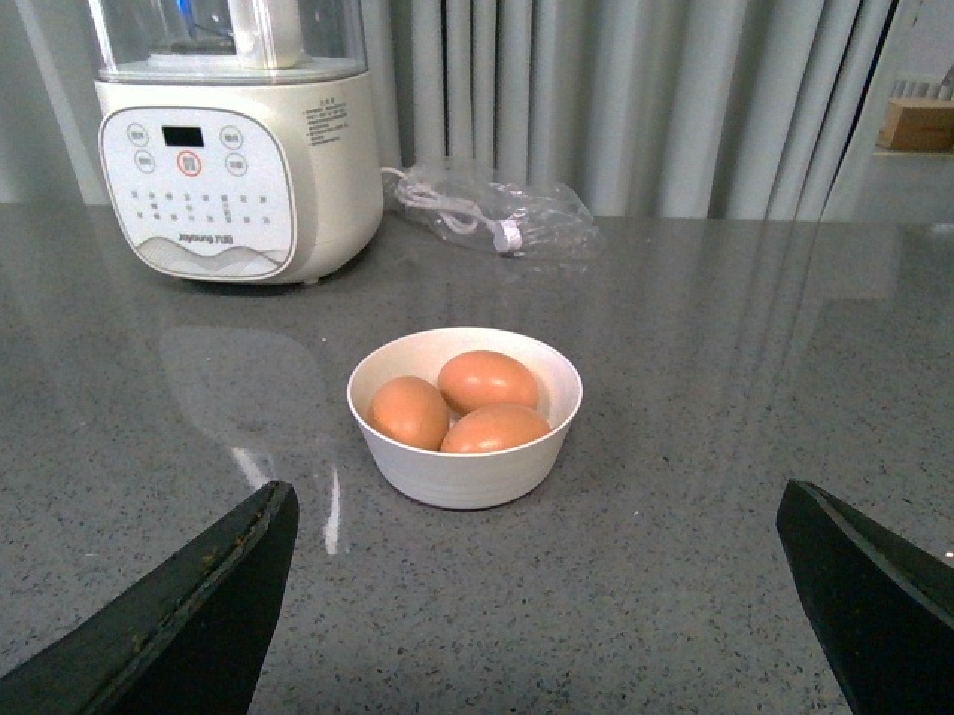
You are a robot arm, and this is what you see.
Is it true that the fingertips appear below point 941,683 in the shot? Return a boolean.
False.
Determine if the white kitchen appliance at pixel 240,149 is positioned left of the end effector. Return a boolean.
true
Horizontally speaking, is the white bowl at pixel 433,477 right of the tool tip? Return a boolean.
false
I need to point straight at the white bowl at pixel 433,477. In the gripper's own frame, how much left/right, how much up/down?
Move 0.03 m left and 0.11 m down.
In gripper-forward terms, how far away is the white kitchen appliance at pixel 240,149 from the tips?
0.37 m.
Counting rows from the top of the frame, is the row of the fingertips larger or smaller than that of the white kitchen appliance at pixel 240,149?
The row number is larger for the fingertips.
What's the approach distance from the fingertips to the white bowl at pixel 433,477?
0.13 m in the pointing direction.
